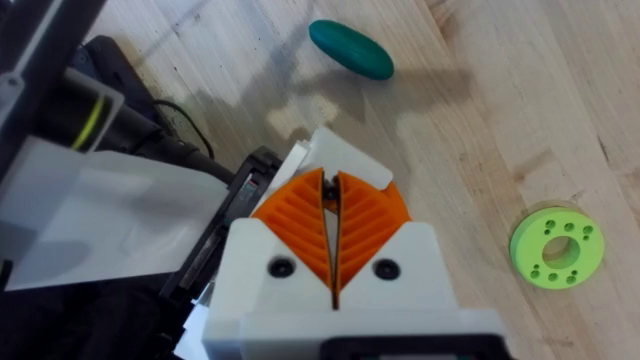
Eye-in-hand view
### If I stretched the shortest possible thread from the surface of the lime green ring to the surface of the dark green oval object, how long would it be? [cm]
20.5 cm

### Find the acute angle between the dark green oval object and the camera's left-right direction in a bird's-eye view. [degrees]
25°

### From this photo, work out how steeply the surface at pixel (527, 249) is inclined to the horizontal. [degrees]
3°

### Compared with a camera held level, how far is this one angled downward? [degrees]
75°

